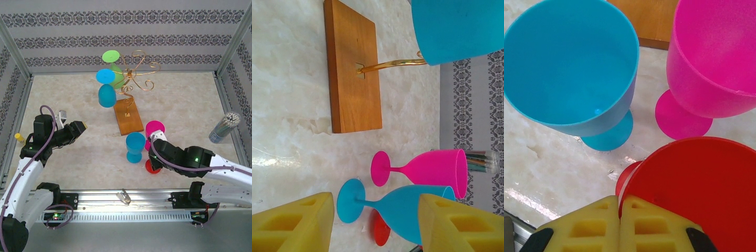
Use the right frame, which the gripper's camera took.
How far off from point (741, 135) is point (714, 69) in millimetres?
123

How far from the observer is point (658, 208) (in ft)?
0.256

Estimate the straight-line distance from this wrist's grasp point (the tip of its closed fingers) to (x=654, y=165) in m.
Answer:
0.032

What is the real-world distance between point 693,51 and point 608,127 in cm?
9.9

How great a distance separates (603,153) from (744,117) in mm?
188

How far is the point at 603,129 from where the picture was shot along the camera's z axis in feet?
0.472

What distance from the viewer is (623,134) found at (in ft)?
0.885

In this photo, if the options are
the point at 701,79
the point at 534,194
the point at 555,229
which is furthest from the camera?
the point at 534,194

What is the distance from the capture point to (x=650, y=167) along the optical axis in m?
0.113

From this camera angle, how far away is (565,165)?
26.5cm

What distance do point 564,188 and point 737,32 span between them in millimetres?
244

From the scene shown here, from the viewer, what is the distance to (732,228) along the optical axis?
12.0cm

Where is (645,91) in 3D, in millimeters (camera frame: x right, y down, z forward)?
(21, -47, 285)

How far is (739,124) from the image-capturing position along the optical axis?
273 millimetres

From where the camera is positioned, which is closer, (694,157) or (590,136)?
(694,157)

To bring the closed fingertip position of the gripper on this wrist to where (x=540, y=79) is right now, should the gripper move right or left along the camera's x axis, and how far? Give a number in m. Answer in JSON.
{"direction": "left", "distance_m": 0.062}

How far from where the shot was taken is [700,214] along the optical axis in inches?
5.03

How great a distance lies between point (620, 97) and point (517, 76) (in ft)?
0.238

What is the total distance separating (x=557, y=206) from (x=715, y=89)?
0.760ft

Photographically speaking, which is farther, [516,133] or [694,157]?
[516,133]

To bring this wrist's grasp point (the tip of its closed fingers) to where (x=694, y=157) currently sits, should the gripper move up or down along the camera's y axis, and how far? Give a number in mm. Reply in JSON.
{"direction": "up", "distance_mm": 19}

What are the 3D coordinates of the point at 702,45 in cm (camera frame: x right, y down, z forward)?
(6.0, -6.6, 17.5)

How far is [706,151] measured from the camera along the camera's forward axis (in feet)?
0.368

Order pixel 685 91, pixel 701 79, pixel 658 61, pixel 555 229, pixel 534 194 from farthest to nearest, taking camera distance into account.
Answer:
pixel 658 61 > pixel 534 194 > pixel 685 91 > pixel 701 79 > pixel 555 229

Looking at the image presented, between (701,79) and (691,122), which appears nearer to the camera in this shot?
(701,79)

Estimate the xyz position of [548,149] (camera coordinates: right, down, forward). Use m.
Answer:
(-0.110, 0.031, 0.270)

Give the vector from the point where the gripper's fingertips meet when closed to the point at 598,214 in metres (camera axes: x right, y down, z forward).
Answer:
(-0.006, -0.005, -0.021)
